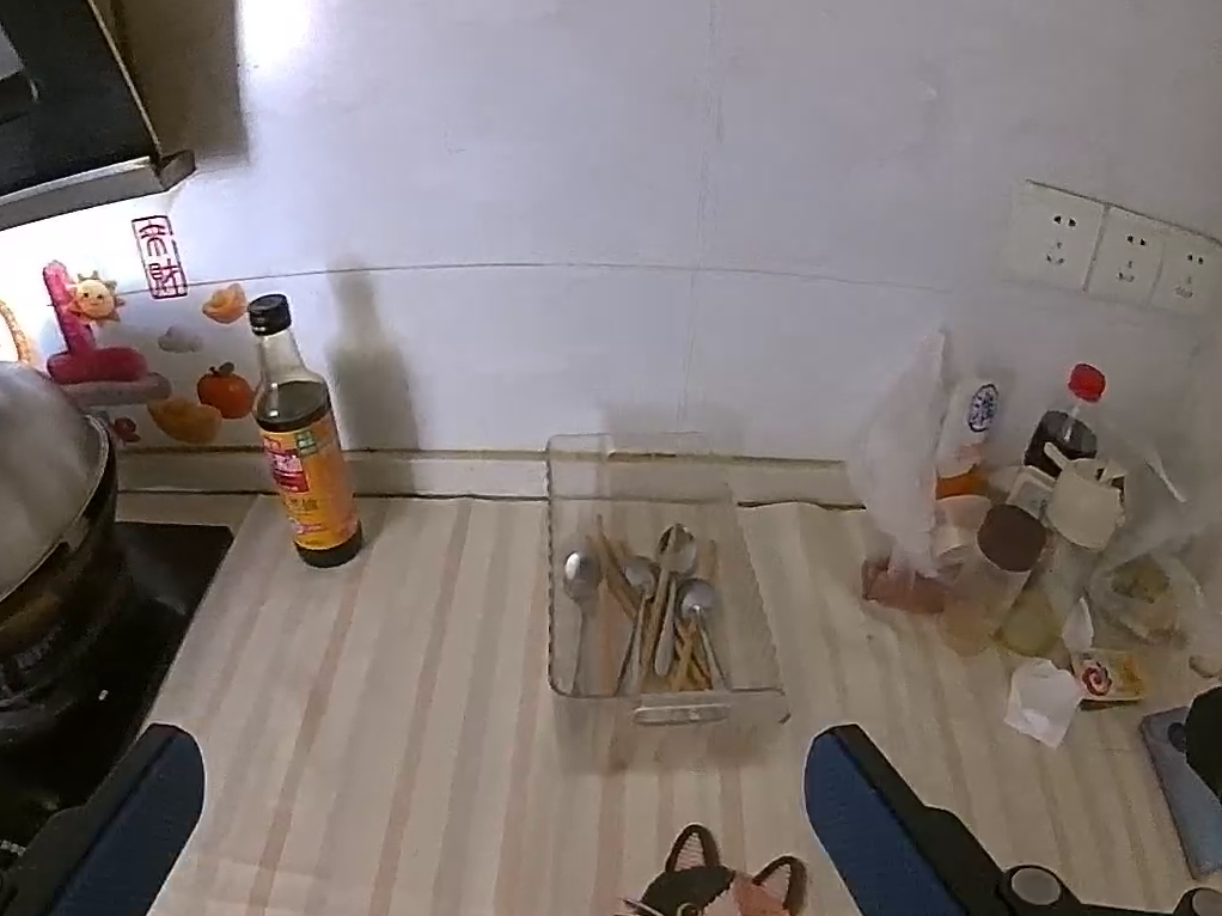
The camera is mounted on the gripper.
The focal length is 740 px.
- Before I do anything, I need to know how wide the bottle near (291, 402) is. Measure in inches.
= 2.2
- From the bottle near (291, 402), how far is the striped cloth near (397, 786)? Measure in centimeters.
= 27.6
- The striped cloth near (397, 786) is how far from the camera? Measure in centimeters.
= 45.4
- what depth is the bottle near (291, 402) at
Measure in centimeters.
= 50.7
